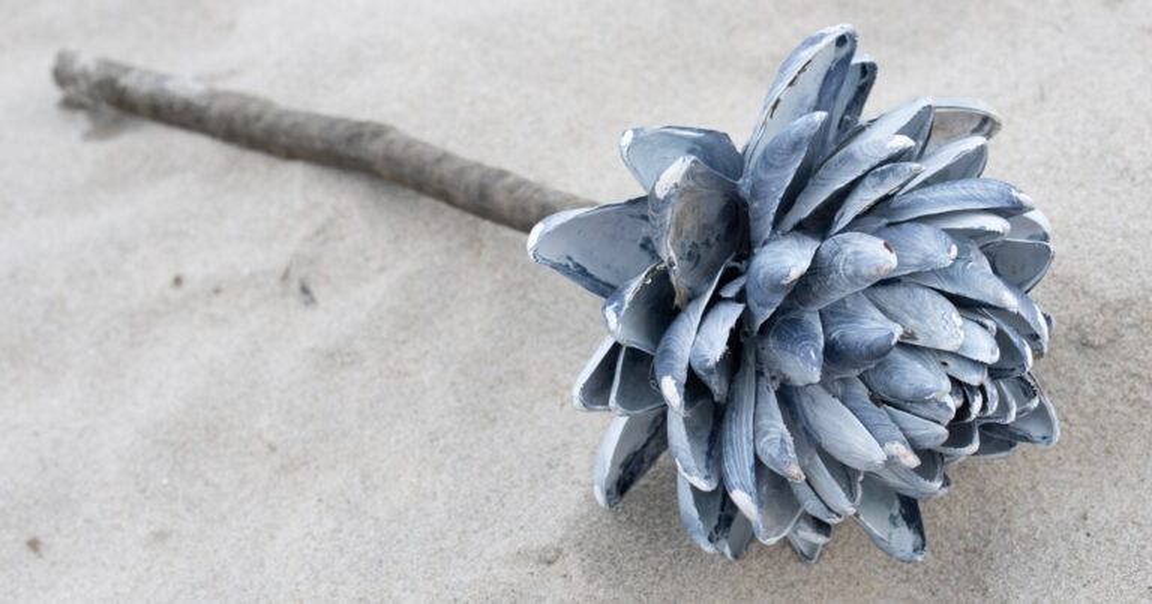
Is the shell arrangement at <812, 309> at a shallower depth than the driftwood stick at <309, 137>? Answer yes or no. yes
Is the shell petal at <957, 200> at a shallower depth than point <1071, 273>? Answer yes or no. yes
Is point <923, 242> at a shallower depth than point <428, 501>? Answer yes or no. yes
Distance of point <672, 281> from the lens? Roughly 64.1 centimetres from the viewpoint.
